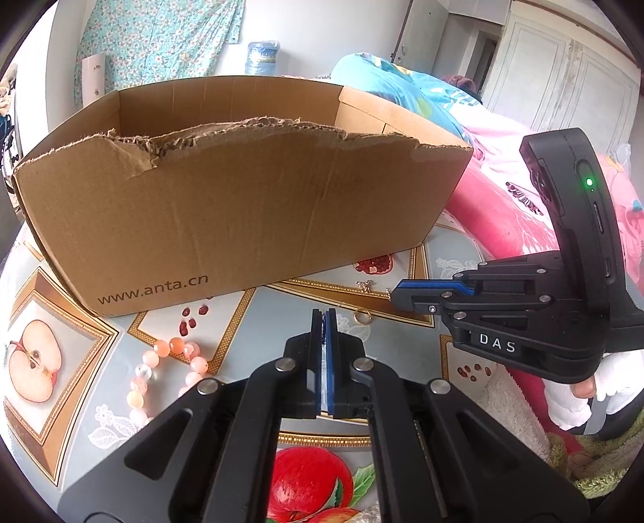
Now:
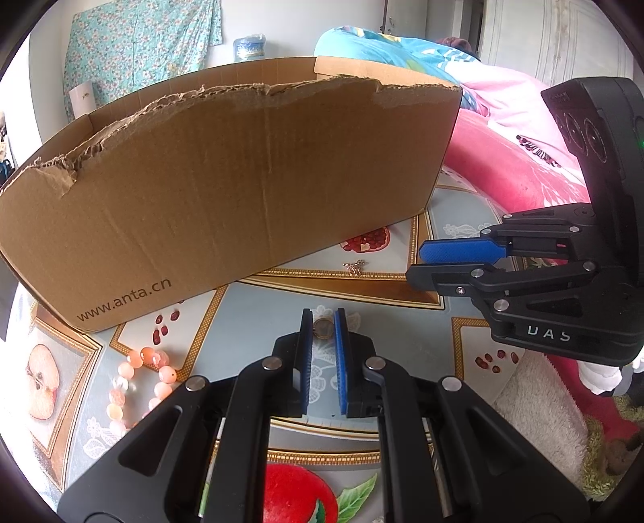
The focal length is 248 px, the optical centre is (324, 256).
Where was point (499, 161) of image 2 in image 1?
[488, 206]
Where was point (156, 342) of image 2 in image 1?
[183, 333]
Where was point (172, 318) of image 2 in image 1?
[200, 312]
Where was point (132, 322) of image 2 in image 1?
[155, 312]
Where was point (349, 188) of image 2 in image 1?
[373, 220]
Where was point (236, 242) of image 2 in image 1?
[277, 252]
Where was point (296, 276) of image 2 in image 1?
[316, 287]
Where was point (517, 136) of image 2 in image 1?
[507, 182]
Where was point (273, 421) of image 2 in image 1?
hidden
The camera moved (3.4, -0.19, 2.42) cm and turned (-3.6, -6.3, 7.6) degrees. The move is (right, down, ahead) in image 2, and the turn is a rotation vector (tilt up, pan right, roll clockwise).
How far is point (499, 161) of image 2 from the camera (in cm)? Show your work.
Same point in image 1: (488, 206)
Lens distortion: too large to triangulate
Estimated depth ≈ 25.8 cm
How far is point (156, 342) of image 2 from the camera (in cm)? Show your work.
Same point in image 1: (183, 333)
Lens distortion: too large to triangulate
Estimated depth ≈ 11.4 cm
